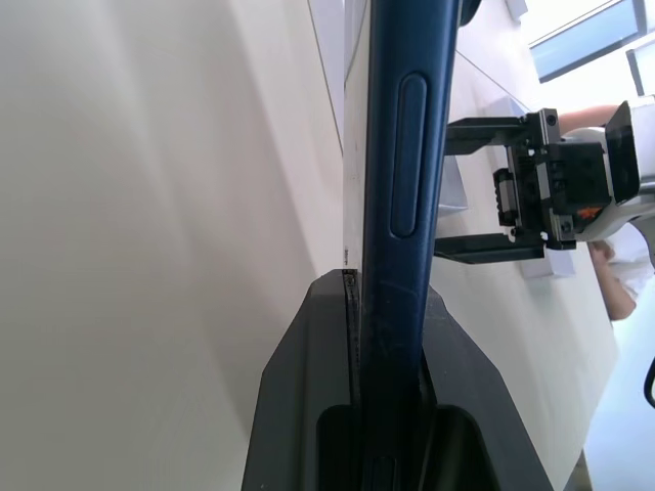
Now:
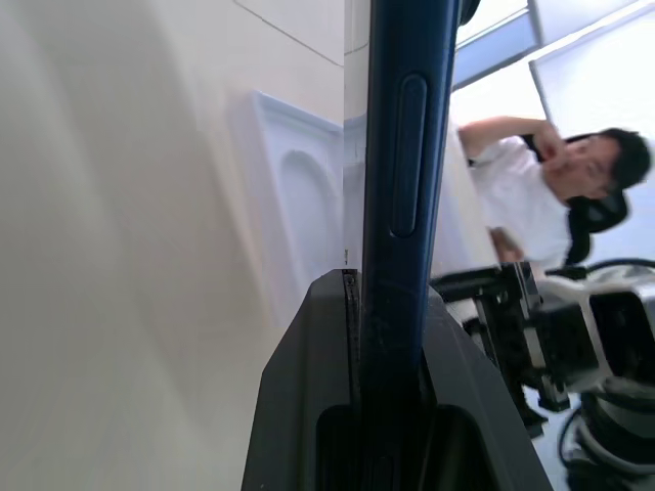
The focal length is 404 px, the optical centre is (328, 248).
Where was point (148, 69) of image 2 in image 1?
[309, 23]
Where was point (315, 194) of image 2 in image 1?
hidden
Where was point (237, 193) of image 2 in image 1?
hidden
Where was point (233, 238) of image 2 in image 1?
hidden
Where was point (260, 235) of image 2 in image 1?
hidden
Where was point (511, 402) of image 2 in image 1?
on the gripper
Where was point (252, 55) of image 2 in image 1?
hidden
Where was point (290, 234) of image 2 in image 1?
hidden
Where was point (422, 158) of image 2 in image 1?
on the gripper
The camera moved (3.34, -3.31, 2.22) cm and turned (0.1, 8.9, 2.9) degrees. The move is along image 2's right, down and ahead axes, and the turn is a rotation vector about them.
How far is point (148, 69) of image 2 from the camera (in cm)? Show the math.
Match in image 1: (309, 23)
Lens distortion: small
With the camera's turn undone = (309, 23) rotated by (-0.1, -8.9, -2.9) degrees = (233, 22)
Disparity in x = 233 - 148 = 85 px
Pixels from centre = 233 - 328 = -95 px
Depth = (focal length * move right - pixels from centre * move ahead) / disparity = (404 * 3.34 - (-95) * 2.22) / 85 = (1349.36 - (-210.9)) / 85 = 1560.26 / 85 = 18.4 cm
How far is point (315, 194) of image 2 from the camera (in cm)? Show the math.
Match in image 1: hidden, so can't triangulate
Depth ≈ 25.2 cm
